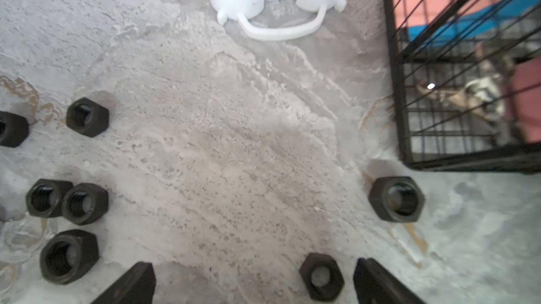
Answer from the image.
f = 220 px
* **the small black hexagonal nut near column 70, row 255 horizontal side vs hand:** Left.
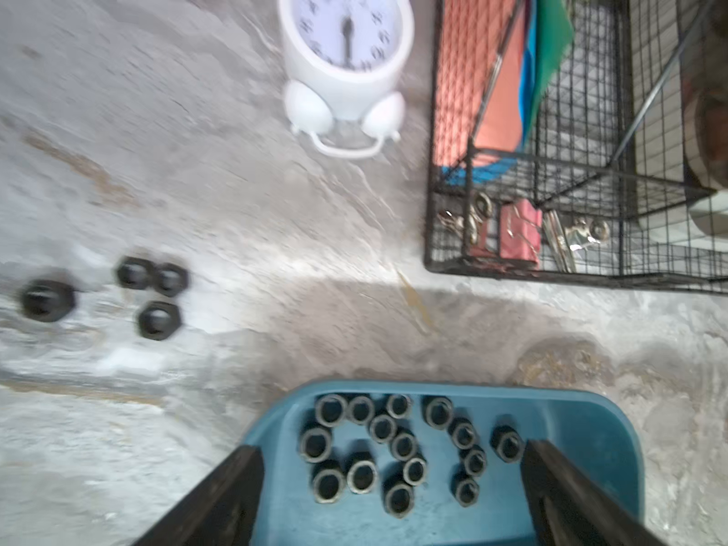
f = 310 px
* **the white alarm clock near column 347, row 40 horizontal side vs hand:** Left.
